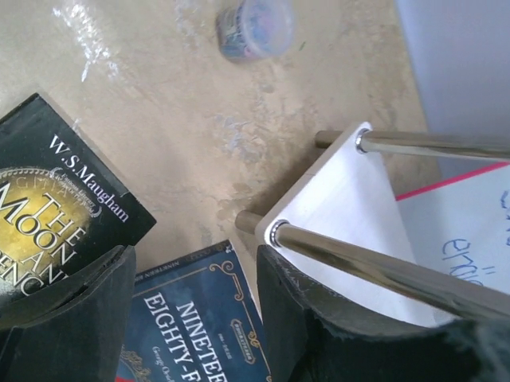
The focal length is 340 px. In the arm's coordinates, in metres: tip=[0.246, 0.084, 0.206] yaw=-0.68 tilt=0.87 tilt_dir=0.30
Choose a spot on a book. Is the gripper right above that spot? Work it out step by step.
Book: at (23, 207)
Going straight down, the gripper lands at: (90, 198)
Error right in the image ≈ -0.051 m
Error up in the image ≈ -0.004 m
Image right, in the arm's axes = (cos(yaw), sin(yaw)) = (cos(-0.68), sin(-0.68)) = (0.778, -0.629)
Image up, in the arm's axes = (-sin(yaw), cos(yaw)) = (0.629, 0.778)
Move = error right × image right + error up × image up = -0.051 × (0.778, -0.629) + (-0.004) × (0.629, 0.778) = (-0.042, 0.029) m
New position = tip + move = (0.246, 0.084) + (-0.042, 0.029) = (0.204, 0.113) m
Distance to move = √((-0.042)² + 0.029²) = 0.051 m
Lined up (within 0.02 m)? 0.051 ≥ 0.02, so no
